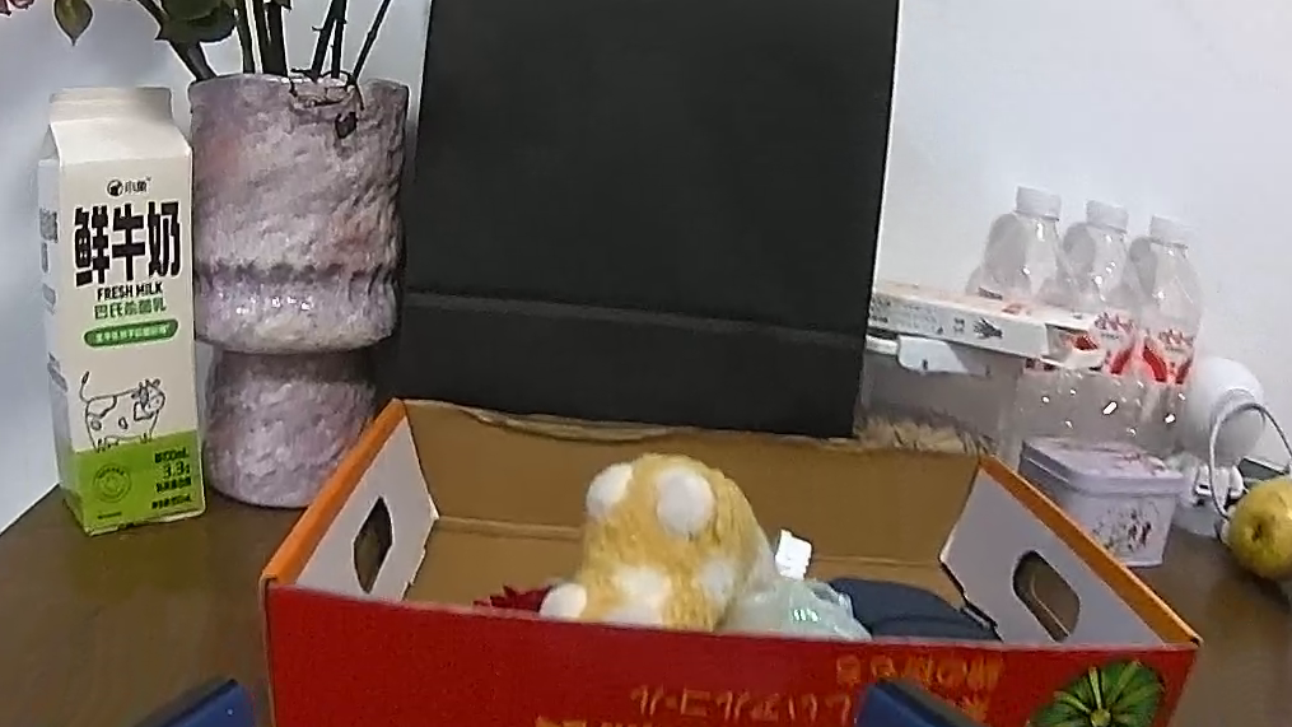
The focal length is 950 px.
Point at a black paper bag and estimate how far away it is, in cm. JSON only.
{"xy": [643, 189], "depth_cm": 48.3}
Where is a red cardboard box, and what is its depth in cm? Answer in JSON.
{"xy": [724, 722], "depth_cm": 28.9}
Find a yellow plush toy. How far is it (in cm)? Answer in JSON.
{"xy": [668, 548], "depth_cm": 32.0}
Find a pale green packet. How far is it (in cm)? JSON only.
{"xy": [797, 609], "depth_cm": 32.5}
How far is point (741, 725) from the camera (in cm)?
29.0
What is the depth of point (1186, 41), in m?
0.56
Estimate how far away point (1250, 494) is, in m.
0.52
